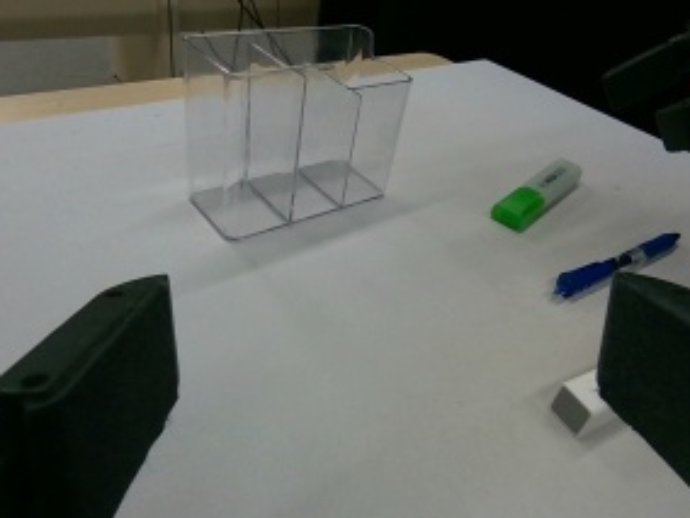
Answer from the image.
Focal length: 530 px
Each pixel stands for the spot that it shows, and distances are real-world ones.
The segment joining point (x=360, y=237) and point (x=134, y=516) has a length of 21 cm.
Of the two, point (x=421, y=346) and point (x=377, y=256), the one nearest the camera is point (x=421, y=346).
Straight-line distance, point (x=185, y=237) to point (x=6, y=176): 13 cm.
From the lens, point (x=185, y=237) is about 31 cm away.
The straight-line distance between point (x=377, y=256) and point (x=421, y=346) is 7 cm.
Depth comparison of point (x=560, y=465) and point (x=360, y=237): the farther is point (x=360, y=237).
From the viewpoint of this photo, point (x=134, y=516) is 18 cm away.
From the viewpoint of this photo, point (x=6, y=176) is 33 cm away.
